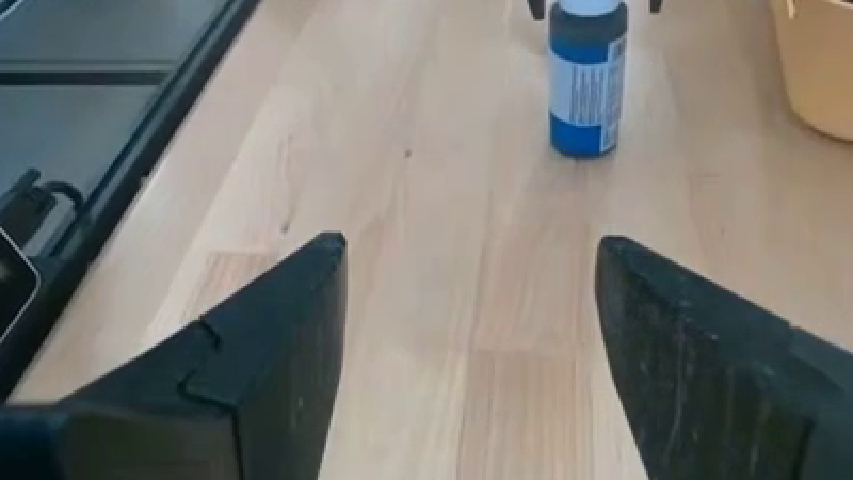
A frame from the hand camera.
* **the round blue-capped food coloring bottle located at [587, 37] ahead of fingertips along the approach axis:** 20.8 cm
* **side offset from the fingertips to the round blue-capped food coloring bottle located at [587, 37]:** 6.6 cm to the right
